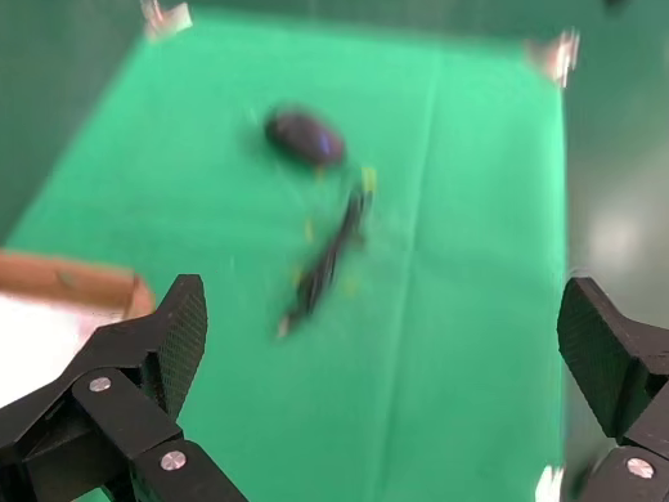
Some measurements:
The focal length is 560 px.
In camera coordinates, the mouse at (x=296, y=130) has a depth of 631 millimeters.
The mouse at (x=296, y=130) measures 53 millimeters across.
The length of the mouse at (x=296, y=130) is about 100 millimeters.
